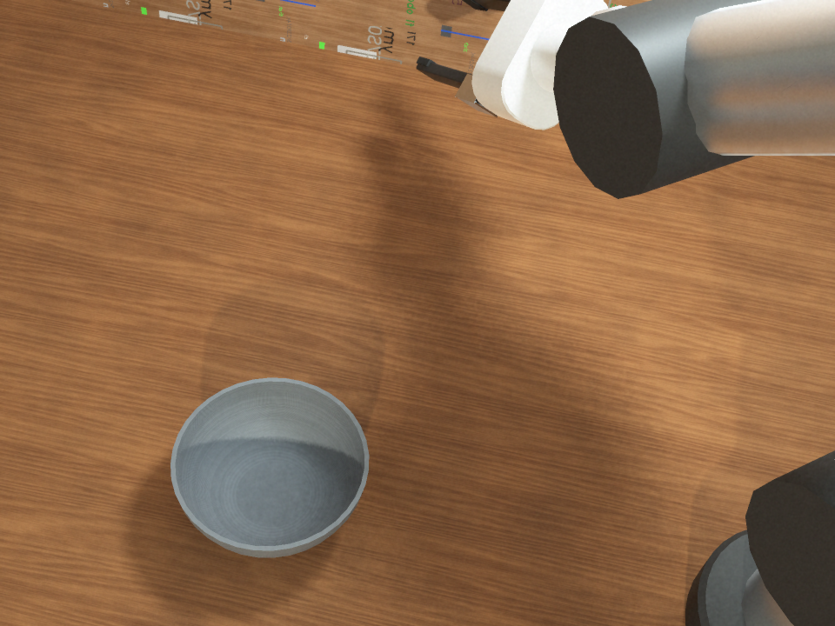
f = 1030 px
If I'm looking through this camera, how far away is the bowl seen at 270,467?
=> 71.6 centimetres
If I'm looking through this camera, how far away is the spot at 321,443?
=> 71.7 centimetres
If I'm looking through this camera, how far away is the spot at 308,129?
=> 93.3 centimetres
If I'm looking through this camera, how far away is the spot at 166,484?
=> 70.6 centimetres
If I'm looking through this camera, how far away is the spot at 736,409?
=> 78.4 centimetres
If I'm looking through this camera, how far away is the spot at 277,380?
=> 70.4 centimetres
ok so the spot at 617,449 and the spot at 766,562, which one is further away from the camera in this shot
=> the spot at 617,449
